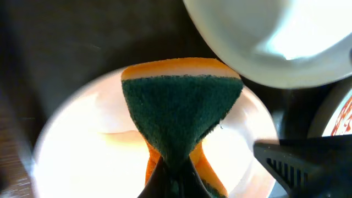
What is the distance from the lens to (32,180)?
0.513 feet

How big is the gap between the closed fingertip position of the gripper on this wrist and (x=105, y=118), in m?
0.076

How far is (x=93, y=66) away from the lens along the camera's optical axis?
13.1 centimetres

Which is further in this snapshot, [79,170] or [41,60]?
[79,170]

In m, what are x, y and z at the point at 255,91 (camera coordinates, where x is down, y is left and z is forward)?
(-0.007, -0.067, 0.152)

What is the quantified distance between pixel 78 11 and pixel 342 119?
245mm

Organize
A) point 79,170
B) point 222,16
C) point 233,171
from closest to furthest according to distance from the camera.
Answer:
point 222,16 → point 79,170 → point 233,171

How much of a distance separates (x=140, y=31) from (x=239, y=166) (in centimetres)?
15.1

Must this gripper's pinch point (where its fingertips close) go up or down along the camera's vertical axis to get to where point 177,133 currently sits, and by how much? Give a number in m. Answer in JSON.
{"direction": "up", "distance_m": 0.019}

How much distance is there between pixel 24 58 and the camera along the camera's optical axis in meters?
0.124

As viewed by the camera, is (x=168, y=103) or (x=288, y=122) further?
(x=288, y=122)

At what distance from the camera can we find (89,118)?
0.462 ft

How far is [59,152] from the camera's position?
0.146m

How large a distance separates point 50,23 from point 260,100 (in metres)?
0.171

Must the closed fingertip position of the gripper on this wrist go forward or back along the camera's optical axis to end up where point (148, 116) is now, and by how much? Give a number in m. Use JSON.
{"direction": "back", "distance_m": 0.021}

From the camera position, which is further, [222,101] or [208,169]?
[208,169]

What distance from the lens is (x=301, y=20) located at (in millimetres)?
136

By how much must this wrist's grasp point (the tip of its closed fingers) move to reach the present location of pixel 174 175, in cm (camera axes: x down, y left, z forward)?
(-0.1, 0.0, -1.9)

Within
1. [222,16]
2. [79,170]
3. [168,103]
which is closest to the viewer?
[168,103]

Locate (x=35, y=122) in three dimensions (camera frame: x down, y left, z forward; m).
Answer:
(0.018, 0.112, 0.139)

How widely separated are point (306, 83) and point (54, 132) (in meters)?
0.211

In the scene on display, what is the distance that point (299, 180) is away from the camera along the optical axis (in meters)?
0.130

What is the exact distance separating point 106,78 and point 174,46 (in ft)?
0.185

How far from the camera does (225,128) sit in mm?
159

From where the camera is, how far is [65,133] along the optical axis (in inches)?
5.61

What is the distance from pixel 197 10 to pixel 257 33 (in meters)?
0.050

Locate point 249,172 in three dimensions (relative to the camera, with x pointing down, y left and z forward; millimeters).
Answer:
(73, -74, 178)
